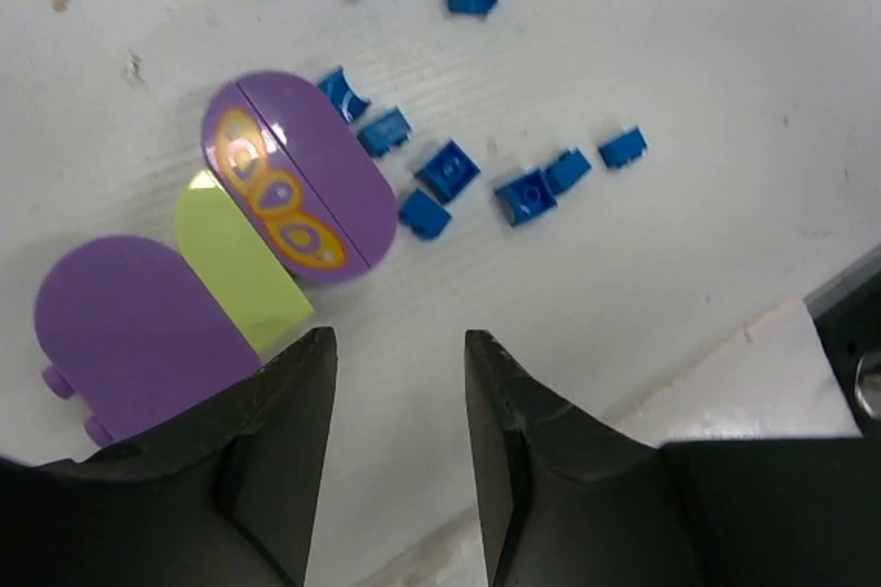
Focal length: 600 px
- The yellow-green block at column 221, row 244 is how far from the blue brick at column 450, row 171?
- Around 8.5 cm
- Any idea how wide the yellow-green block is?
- Around 1.8 cm
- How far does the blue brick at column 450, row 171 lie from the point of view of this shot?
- Around 20.7 cm
